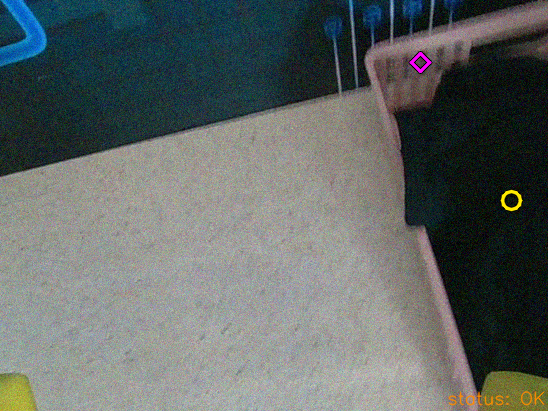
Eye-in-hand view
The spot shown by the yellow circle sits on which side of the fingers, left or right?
Right.

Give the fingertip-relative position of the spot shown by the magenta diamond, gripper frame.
Right 6 inches, up 1 inch and forward 15 inches.

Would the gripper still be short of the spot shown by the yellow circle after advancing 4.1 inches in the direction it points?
Yes.

